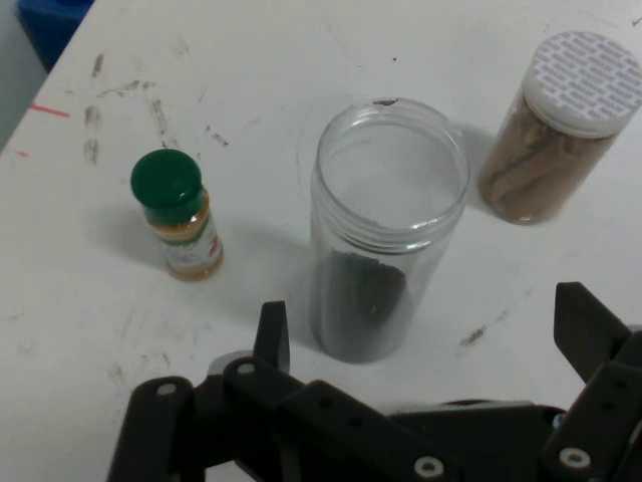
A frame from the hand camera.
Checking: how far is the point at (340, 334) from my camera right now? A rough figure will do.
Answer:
0.34 meters
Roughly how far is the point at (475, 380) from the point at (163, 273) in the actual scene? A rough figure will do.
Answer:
0.21 meters
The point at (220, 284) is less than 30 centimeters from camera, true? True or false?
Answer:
false
